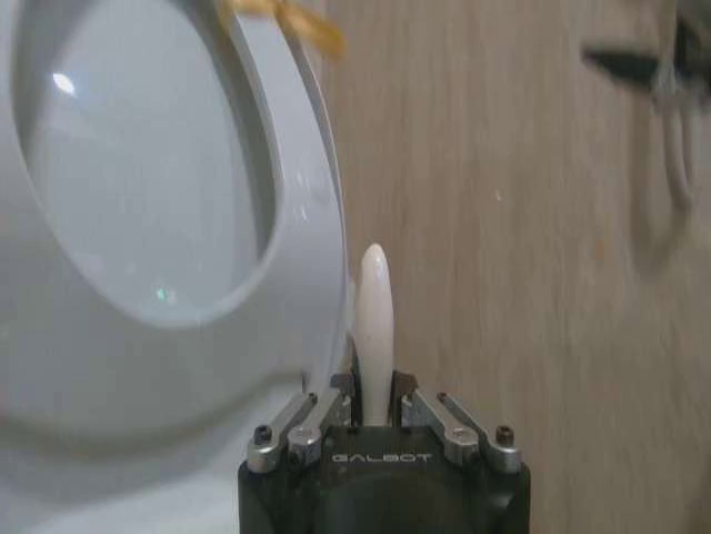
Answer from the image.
Prompt: I need to know: is point (598, 322) nearer the camera than point (117, 109) is? Return a boolean.
Response: False

Prompt: Straight-line distance, point (94, 139) to point (598, 322)? Measure in centimetres. A rough figure will do.
Response: ~59 centimeters

Prompt: What's the camera depth reading for point (94, 139)? Measure in centimetres. A rough figure will do.
Response: ~30 centimeters

Prompt: Which one is more distant from the lens: point (446, 67) or point (486, 328)?
Response: Point (446, 67)

Prompt: how far away is point (267, 178) from the camera in this shot
Measure in centimetres. A rough figure will do.
Response: ~38 centimeters

Prompt: Next, the distance between point (267, 178) and point (446, 67). Measure in centimetres. A rough figure will do.
Response: ~46 centimeters

Prompt: Say the depth of point (563, 471). Measure in centimetres. A rough figure will do.
Response: ~48 centimeters

Prompt: Give an estimate of the distance between point (563, 471) and point (486, 328). Measure in centimetres. A rough figure will do.
Response: ~18 centimeters

